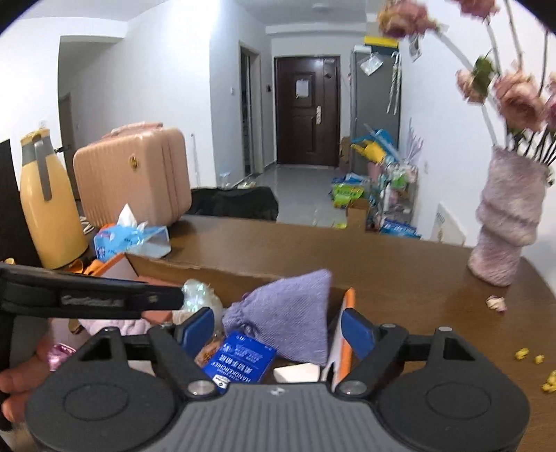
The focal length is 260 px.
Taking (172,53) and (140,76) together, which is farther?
(140,76)

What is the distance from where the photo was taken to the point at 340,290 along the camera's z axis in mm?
264

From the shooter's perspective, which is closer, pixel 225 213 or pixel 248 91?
pixel 225 213

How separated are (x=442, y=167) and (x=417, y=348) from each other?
147.7 cm

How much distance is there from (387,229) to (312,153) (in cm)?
316.0

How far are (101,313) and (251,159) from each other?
3.906 meters

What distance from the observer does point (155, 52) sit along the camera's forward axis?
6.845 ft

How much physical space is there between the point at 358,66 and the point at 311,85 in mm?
1906

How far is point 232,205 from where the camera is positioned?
1.171m

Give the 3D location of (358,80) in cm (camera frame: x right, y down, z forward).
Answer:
(84.9, -183.0, 223.5)

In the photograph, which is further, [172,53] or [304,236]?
[172,53]

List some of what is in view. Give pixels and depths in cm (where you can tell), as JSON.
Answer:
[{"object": "handkerchief pack", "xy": [240, 358], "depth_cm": 23.7}, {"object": "yellow flask", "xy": [49, 205]}, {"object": "purple pouch", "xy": [295, 320], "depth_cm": 24.9}, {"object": "pink suitcase", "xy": [136, 174], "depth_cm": 45.8}, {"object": "white sponge", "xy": [297, 372], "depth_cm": 22.8}]

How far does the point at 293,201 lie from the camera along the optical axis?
2958 millimetres

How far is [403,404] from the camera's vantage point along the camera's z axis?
4.6 cm

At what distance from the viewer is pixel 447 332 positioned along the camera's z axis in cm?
7.8

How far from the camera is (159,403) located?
0.153 feet

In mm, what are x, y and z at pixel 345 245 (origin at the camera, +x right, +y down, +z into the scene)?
(128, -11, 489)

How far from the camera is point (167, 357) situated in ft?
0.224
